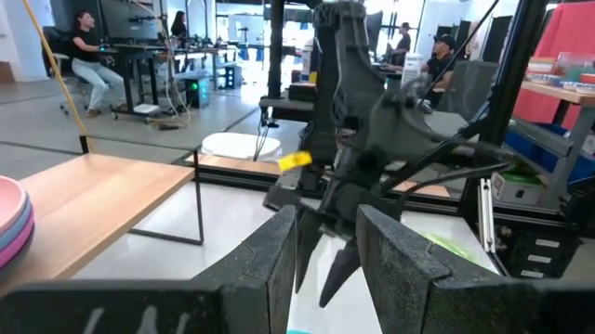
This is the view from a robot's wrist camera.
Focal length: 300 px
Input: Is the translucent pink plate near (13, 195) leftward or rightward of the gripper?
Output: Left
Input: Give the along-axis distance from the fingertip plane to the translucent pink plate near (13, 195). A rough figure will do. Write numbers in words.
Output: Fourteen centimetres
